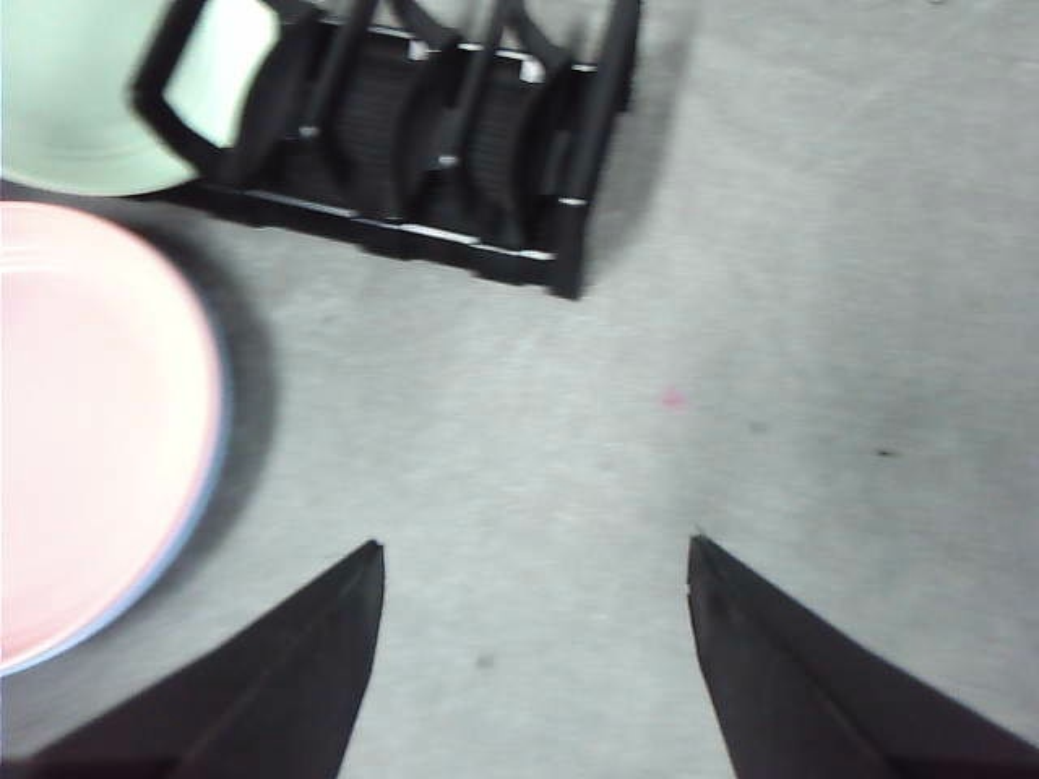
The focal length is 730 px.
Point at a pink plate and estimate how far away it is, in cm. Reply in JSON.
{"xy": [114, 377], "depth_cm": 32.6}
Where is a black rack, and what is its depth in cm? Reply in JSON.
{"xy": [413, 142], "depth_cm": 33.4}
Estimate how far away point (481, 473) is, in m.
0.32
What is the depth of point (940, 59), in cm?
37.4
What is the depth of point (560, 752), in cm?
28.1
